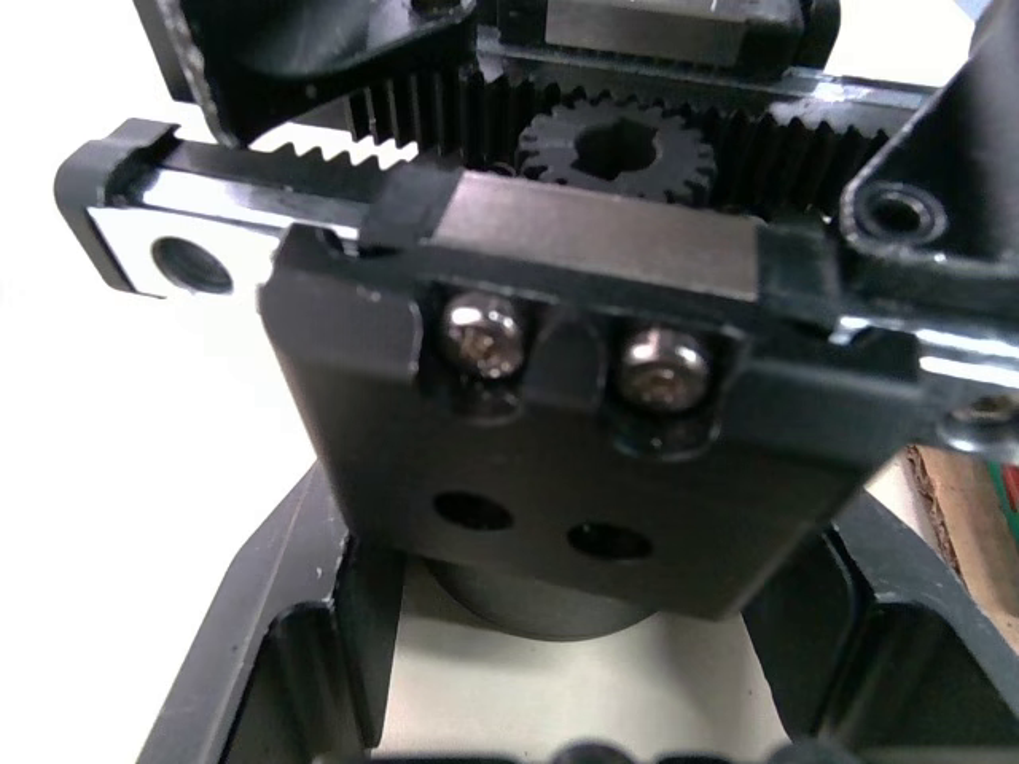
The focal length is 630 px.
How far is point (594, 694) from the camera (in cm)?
8.0
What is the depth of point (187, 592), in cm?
8.2
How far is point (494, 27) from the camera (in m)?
0.063
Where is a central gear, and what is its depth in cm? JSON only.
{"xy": [613, 147], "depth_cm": 5.5}
